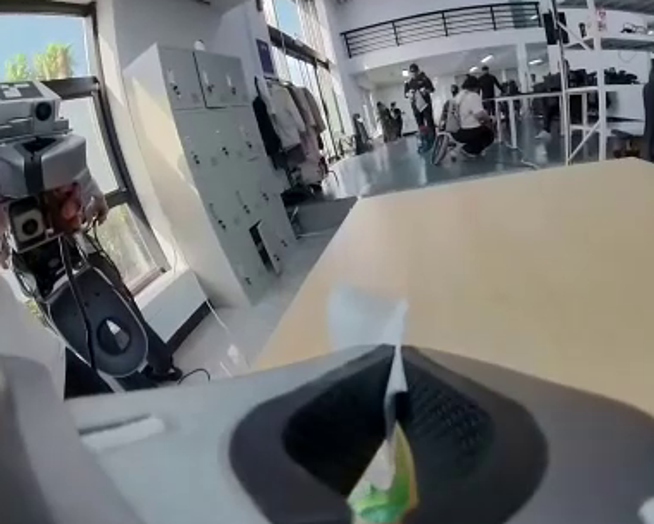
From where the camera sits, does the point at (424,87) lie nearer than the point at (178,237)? nope
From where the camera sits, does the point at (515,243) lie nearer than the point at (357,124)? yep
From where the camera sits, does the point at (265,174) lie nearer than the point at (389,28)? yep
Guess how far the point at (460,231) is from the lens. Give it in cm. About 49 centimeters from the camera.
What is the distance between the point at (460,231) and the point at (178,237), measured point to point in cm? roughly 193 centimeters
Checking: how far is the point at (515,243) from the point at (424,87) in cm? About 471 centimeters, straight-line.
